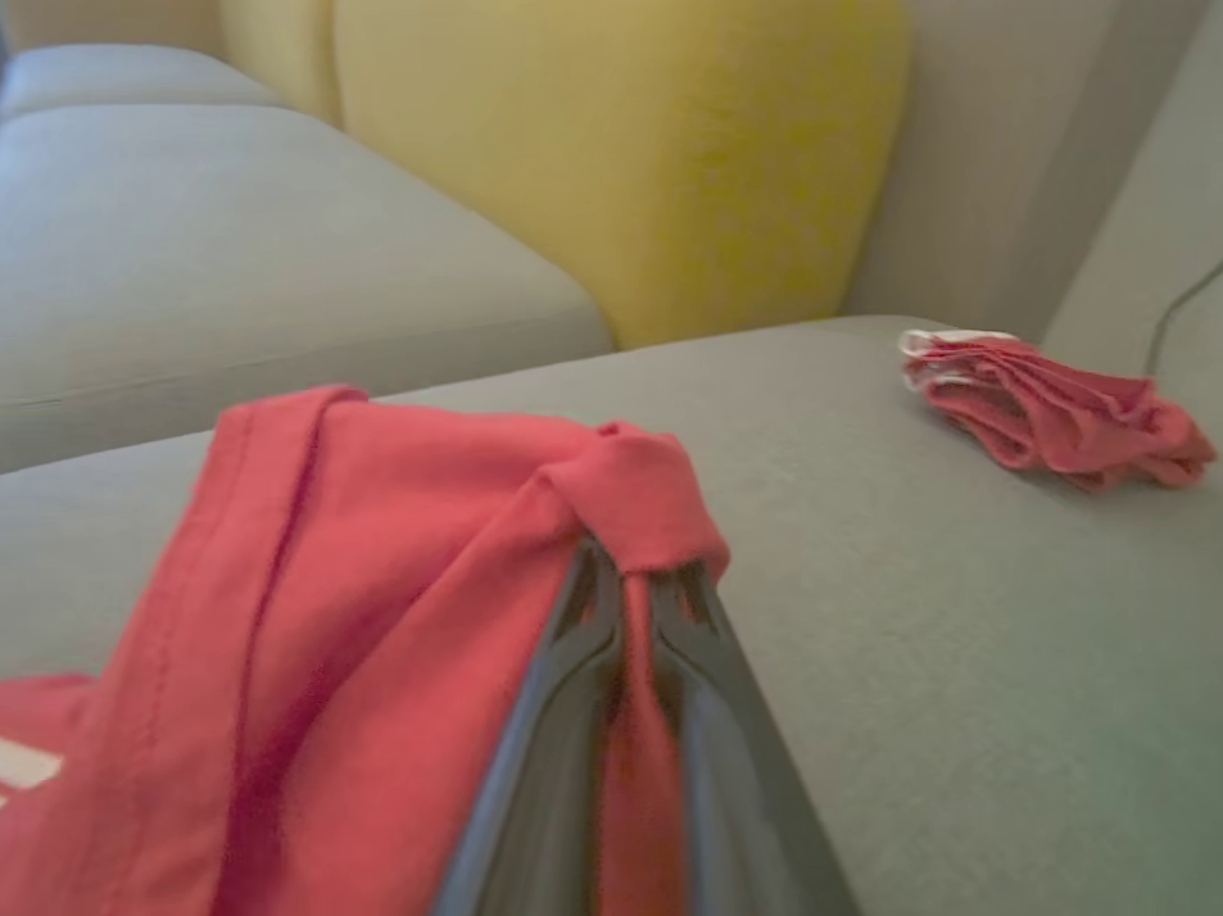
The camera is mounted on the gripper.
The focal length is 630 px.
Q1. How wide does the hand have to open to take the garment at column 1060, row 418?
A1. 5.9 cm

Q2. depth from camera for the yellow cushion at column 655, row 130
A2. 59.3 cm

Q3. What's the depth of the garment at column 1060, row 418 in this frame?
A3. 35.3 cm

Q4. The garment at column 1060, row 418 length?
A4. 21.0 cm

